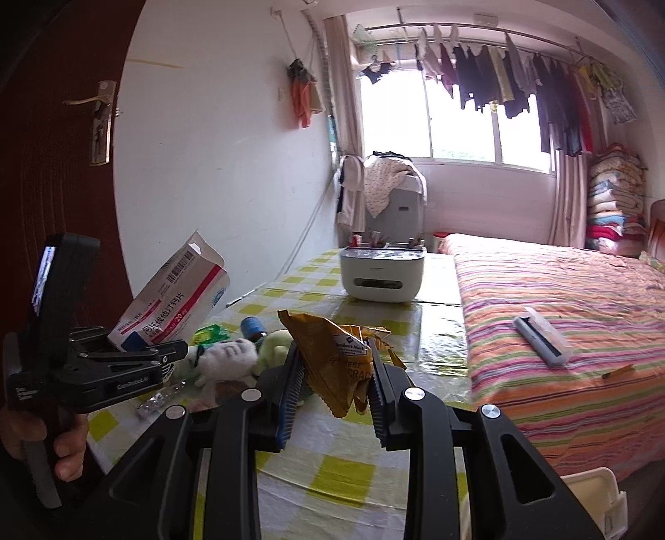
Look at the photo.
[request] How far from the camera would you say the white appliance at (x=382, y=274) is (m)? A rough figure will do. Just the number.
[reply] 0.56
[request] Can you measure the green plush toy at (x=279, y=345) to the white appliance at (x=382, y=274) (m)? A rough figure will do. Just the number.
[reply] 0.33
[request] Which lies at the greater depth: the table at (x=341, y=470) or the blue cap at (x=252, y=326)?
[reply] blue cap
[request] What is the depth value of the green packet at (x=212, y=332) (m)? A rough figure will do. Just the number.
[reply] 0.42
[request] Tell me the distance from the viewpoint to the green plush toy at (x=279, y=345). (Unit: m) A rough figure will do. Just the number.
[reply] 0.28
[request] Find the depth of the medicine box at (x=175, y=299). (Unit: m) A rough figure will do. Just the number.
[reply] 0.20
